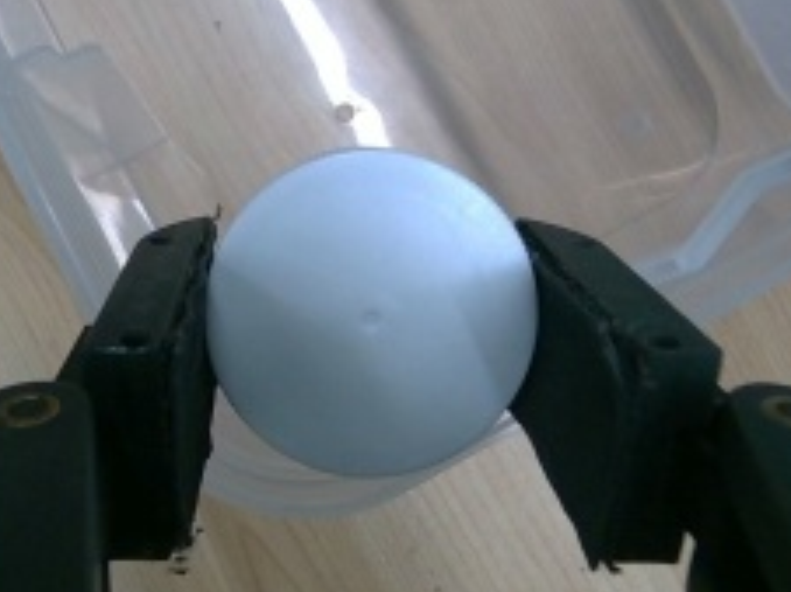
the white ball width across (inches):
1.5
